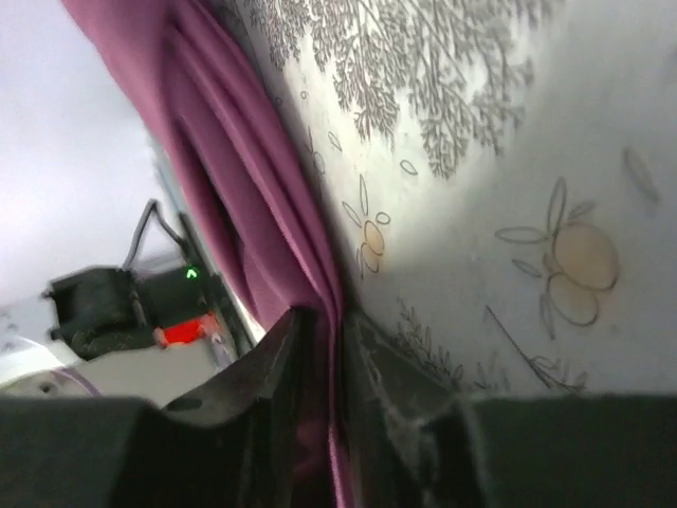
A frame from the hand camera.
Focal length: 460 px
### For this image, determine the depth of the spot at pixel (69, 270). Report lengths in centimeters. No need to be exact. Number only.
76

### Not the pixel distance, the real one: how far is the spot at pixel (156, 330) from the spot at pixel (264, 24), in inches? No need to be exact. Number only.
16

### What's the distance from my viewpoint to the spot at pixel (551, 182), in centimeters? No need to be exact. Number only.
6

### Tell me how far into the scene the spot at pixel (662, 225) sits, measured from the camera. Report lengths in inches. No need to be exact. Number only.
2

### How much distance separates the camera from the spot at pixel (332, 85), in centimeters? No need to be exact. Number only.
11

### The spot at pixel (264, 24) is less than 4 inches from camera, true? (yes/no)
no

